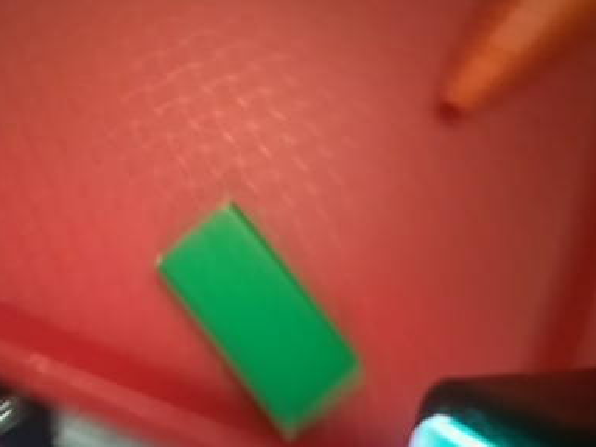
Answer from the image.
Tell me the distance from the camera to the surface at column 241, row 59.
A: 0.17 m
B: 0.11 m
A

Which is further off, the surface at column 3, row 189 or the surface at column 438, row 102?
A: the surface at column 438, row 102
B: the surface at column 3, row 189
A

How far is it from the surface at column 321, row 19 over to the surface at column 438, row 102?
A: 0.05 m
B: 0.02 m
A

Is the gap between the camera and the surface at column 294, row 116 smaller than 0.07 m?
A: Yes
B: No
B

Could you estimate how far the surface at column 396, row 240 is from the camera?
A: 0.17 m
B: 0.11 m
A

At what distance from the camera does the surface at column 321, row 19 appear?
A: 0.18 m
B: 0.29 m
A

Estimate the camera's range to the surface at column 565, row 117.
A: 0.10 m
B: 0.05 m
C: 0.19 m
C

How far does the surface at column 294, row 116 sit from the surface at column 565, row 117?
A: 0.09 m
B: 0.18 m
A

